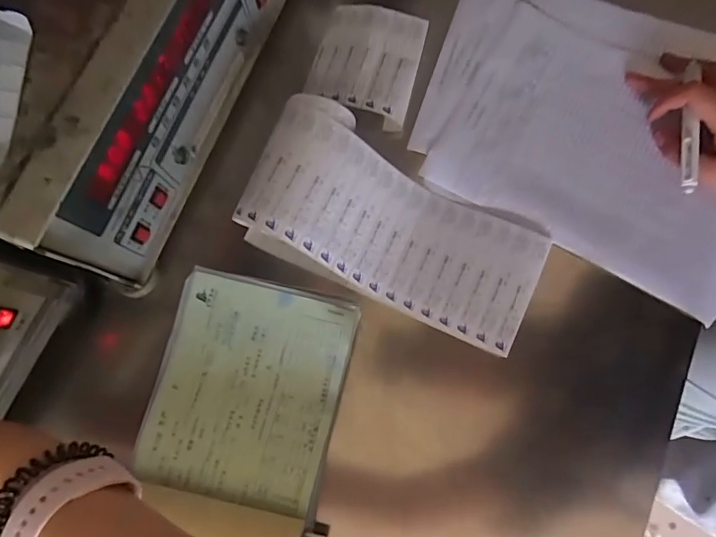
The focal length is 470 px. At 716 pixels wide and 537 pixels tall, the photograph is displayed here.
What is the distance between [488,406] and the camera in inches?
28.84

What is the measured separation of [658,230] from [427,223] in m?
0.21

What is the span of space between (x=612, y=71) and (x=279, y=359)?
0.42 meters

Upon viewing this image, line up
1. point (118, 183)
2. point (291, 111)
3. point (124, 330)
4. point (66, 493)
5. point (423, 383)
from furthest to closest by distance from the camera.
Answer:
point (423, 383), point (124, 330), point (291, 111), point (118, 183), point (66, 493)

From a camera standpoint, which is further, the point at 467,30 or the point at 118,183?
the point at 467,30

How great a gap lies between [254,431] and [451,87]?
1.205 ft

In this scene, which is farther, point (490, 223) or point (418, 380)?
point (418, 380)

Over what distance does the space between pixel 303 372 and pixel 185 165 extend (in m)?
0.21

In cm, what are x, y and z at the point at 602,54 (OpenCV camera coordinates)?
(24.6, -21.4, 46.1)

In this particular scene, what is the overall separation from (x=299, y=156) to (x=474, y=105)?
0.19 metres

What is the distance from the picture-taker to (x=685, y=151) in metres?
0.40

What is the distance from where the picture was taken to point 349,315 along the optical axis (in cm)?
38.9

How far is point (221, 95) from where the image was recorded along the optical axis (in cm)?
43.6

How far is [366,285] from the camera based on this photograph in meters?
0.41

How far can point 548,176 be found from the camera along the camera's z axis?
0.44 m

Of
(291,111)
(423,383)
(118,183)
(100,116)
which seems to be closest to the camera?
(100,116)

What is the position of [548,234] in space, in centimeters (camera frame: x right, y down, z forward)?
(17.4, -3.1, 41.8)

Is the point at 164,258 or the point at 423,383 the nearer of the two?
the point at 164,258

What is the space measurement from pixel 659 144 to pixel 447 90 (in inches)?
8.07

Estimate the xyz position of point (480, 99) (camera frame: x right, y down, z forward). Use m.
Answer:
(0.121, -0.165, 0.456)

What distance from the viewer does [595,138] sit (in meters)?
0.45

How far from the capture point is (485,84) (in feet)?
1.51

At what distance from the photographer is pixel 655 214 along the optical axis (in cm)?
42.7
